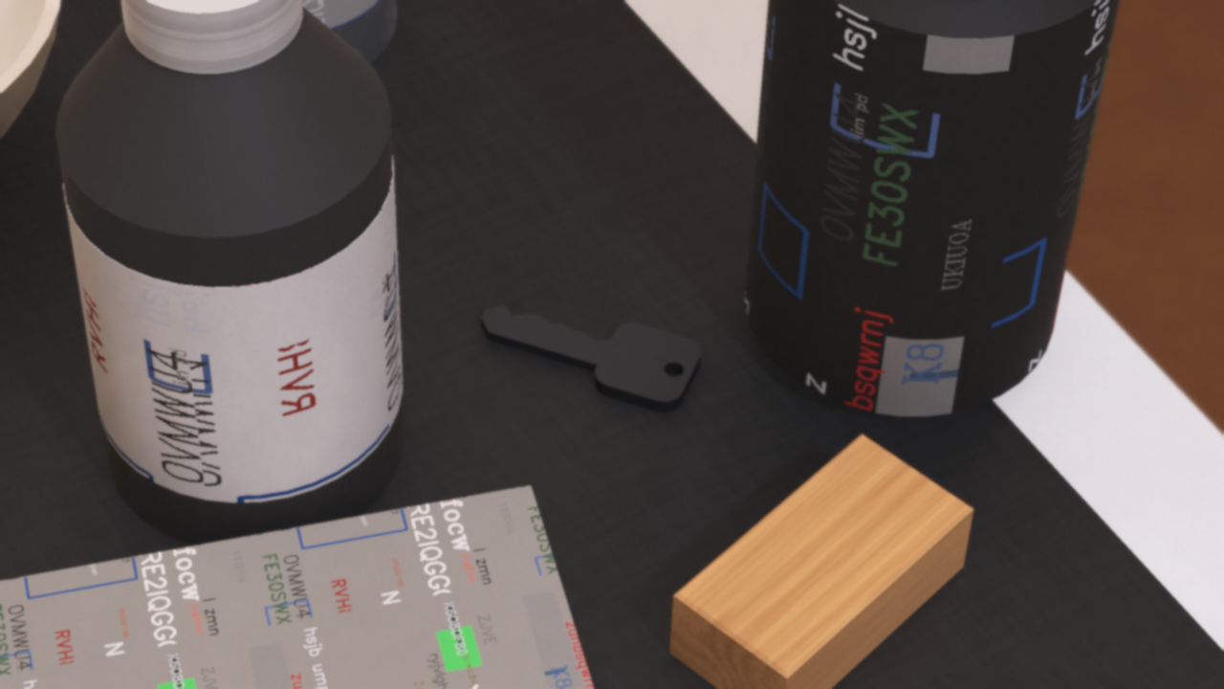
[INFO] closer: the bottle seen at [236, 266] or the point at [1089, 399]: the bottle seen at [236, 266]
[INFO] distance from camera to the point at [874, 311]: 54.0 cm
[INFO] estimated depth of the block seen at [821, 576]: 51.6 cm
